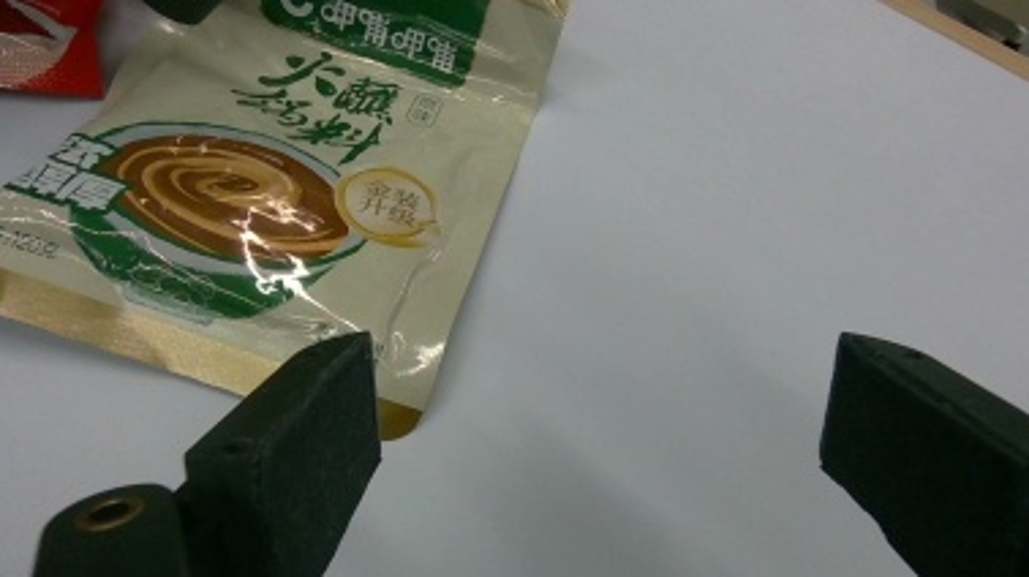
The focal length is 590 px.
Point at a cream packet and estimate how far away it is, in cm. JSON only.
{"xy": [254, 216], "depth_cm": 14.8}
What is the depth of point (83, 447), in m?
0.126
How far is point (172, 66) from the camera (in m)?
0.180
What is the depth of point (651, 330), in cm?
17.2
